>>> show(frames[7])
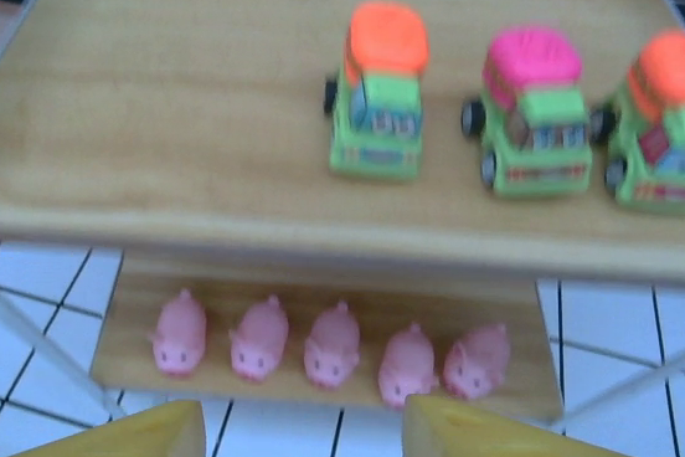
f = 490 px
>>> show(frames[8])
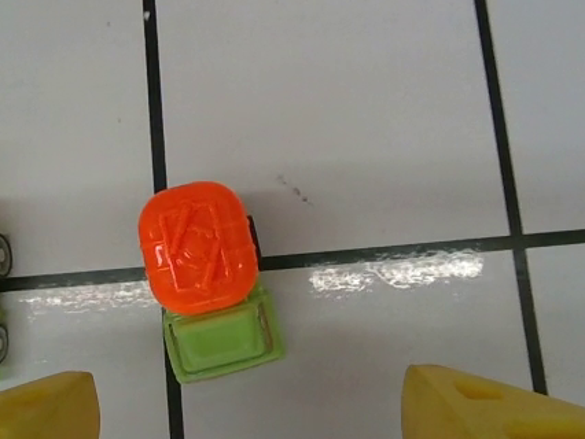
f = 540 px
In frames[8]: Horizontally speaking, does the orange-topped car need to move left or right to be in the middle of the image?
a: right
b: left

a: right

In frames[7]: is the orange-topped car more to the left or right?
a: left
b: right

b: right

